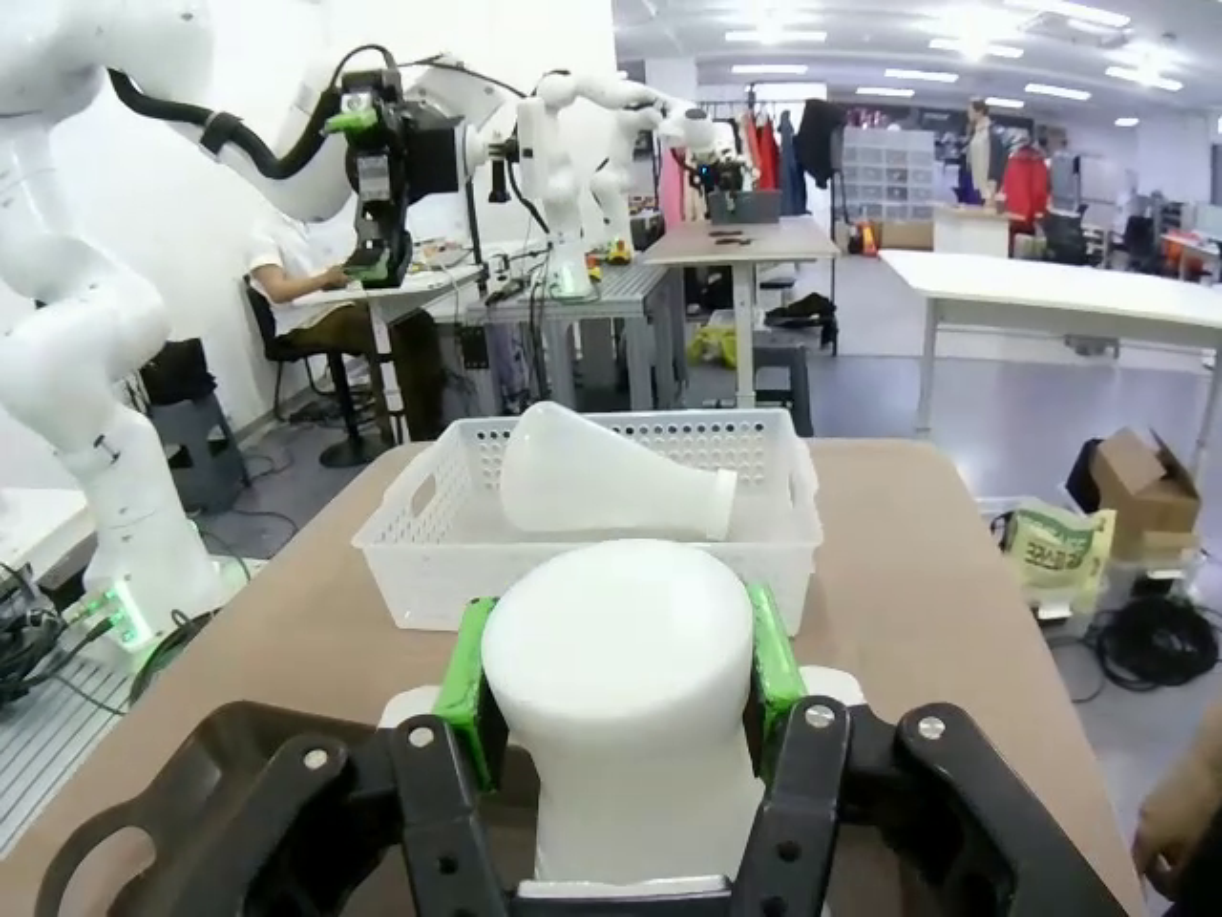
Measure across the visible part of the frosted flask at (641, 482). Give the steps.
Real span: about 16.7 cm
Endpoints: (502, 461), (733, 496)
Span in pixels = sqrt((733 - 502)^2 + (496 - 461)^2) = 234 px
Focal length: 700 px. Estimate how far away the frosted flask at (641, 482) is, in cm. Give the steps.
Distance from the camera = focal length * real span / span in pixels = 700 * 16.7 / 234 = 50.0 cm
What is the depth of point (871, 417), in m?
2.901
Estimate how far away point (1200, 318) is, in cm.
114.6
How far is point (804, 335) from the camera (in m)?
3.669
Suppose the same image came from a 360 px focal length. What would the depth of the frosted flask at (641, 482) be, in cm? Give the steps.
Distance from the camera = focal length * real span / span in pixels = 360 * 16.7 / 234 = 25.7 cm
